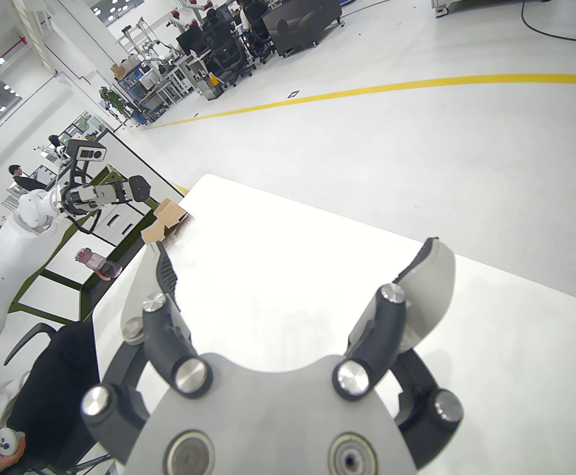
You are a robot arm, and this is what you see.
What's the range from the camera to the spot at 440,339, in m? ~0.219 m
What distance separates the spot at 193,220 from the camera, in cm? ~63.1 cm
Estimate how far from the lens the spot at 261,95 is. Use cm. ~286.1 cm
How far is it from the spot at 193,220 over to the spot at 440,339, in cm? ~61.5 cm
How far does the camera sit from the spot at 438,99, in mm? ~1283 mm
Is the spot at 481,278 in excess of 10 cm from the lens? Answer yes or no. Yes
